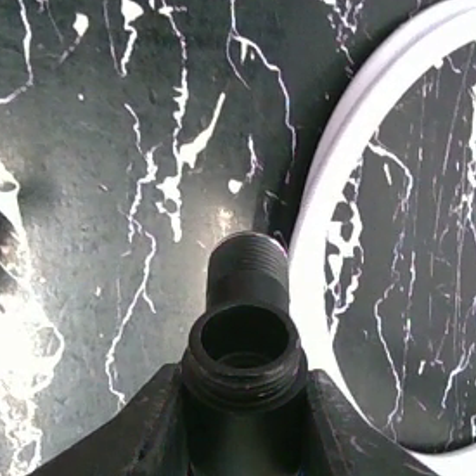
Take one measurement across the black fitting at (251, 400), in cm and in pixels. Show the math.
True span ≈ 2.2 cm
Opposite edges: (186, 400), (305, 400)
Span in the image = 305 - 186 = 119 px
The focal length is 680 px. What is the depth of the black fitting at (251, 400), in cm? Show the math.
Distance from the camera = focal length × true span / span in the image = 680 × 2.2 / 119 = 12.6 cm
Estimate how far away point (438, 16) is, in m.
0.324
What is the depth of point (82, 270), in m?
0.266
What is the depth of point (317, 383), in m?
0.129
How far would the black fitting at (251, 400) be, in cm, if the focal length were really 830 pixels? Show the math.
Distance from the camera = focal length × true span / span in the image = 830 × 2.2 / 119 = 15.3 cm
